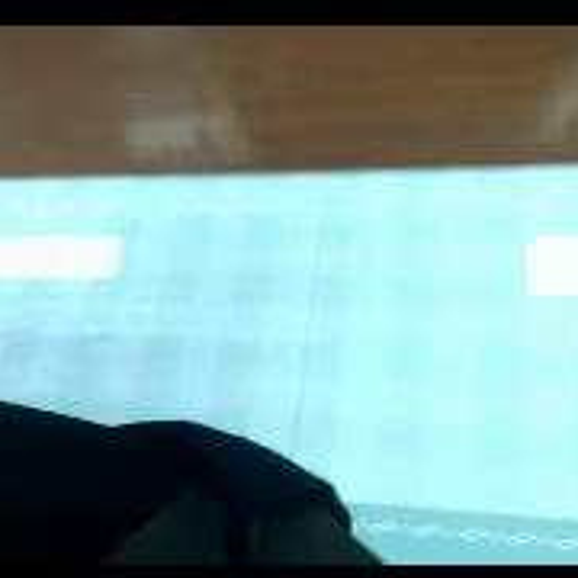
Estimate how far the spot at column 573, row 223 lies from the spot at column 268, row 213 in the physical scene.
roughly 30.6 cm

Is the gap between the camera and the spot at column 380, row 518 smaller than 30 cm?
no

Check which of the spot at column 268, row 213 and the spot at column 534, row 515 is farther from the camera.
the spot at column 268, row 213

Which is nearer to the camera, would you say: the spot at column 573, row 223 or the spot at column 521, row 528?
the spot at column 521, row 528

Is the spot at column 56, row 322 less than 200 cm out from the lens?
yes

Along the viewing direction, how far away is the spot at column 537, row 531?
roughly 58.2 cm

